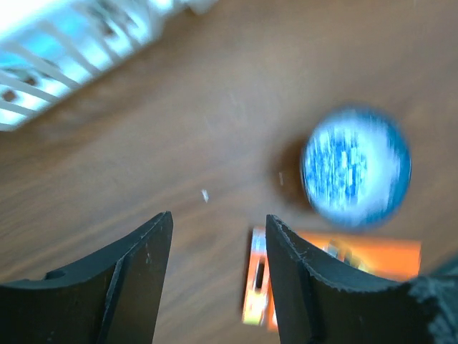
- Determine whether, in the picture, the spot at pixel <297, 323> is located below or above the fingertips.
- Below.
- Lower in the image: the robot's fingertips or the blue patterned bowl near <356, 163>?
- The robot's fingertips.
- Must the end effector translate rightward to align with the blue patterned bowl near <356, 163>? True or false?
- True.
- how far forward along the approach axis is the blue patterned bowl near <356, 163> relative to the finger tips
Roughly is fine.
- 0.12 meters.
